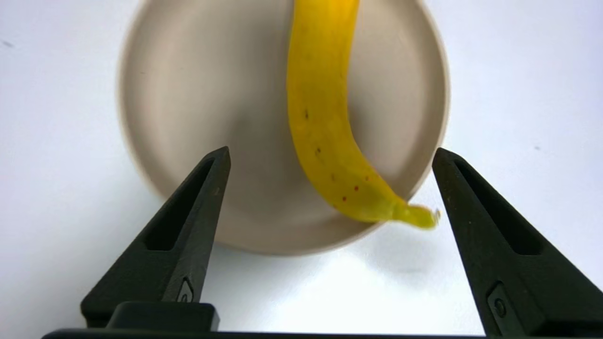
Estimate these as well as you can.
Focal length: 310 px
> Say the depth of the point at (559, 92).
24.8 cm.
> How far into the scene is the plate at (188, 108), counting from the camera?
22.0 cm.
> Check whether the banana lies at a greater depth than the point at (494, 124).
No.
